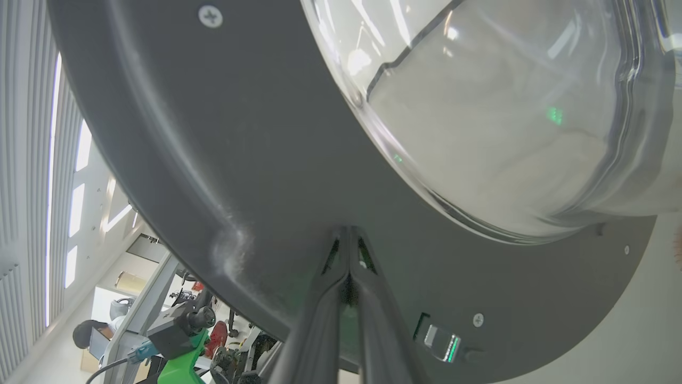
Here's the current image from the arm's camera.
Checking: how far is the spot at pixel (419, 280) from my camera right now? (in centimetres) 11 centimetres
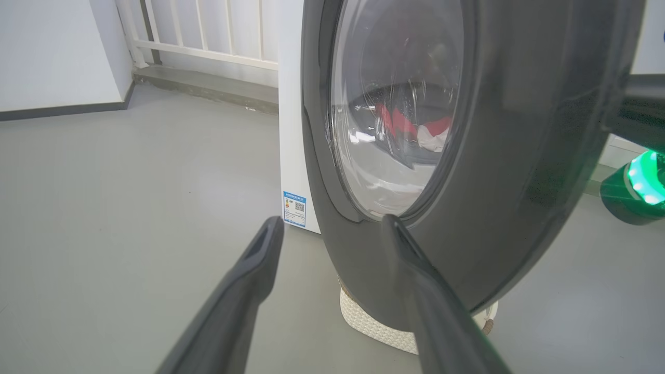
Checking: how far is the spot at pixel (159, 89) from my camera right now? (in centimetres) 147 centimetres
